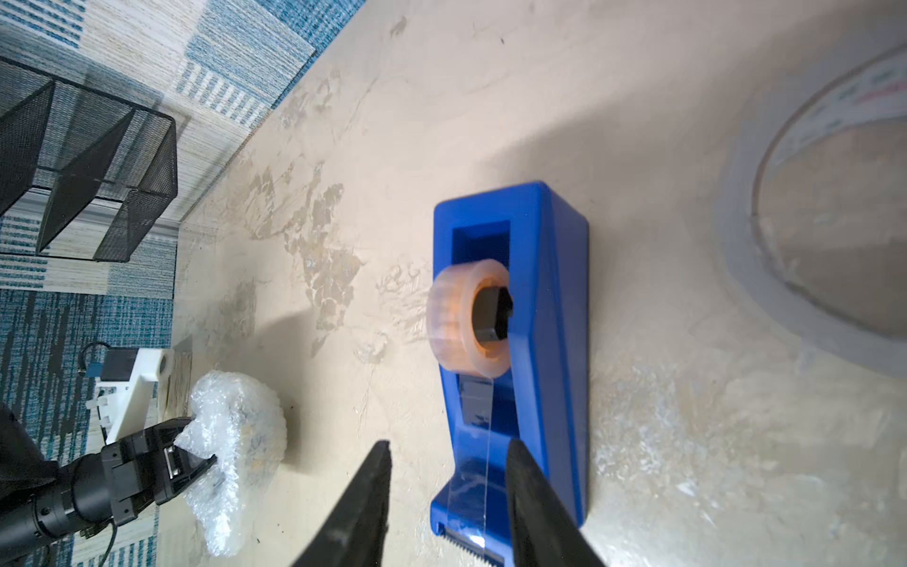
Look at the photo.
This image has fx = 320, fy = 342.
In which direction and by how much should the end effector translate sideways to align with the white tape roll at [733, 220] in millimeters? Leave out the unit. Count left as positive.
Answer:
-127
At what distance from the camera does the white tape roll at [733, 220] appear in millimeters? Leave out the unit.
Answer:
142
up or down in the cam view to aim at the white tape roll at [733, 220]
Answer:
up
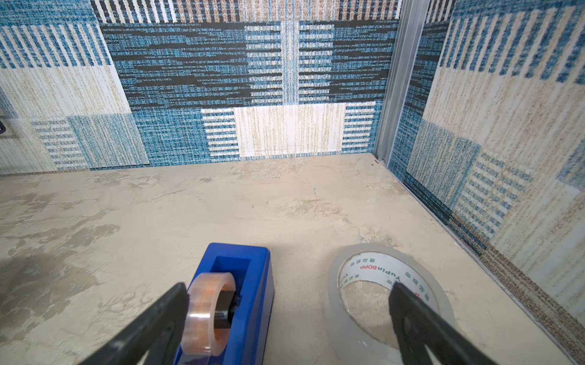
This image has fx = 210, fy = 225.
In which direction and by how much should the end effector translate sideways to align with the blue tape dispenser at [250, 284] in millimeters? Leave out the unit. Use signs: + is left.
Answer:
+31
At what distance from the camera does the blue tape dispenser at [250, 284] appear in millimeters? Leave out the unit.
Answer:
159
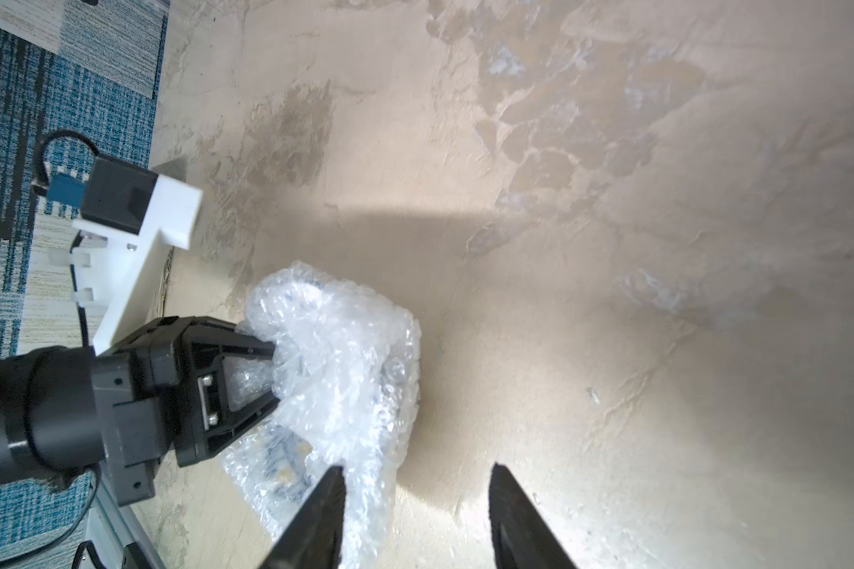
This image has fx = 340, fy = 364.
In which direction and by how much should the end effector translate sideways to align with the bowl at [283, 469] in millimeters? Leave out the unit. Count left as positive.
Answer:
+74
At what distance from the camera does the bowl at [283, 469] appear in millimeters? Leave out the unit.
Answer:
184
